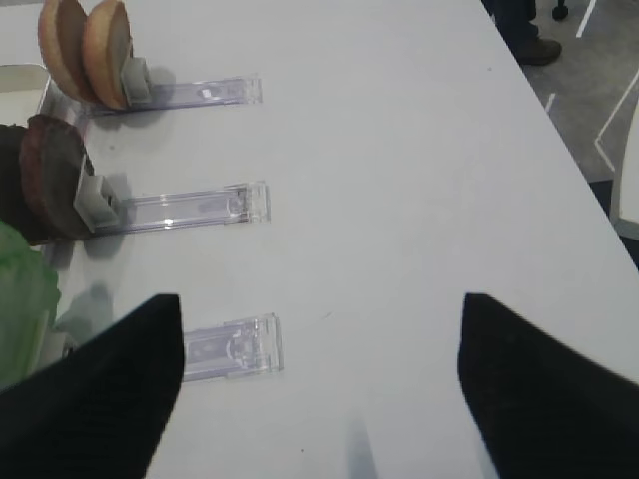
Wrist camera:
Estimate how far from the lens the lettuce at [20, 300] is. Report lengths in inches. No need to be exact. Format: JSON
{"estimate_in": 9}

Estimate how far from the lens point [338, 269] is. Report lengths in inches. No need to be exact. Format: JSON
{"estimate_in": 13}

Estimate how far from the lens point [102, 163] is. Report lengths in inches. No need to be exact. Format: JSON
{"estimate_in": 15}

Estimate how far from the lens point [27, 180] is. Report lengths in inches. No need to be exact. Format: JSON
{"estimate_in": 11}

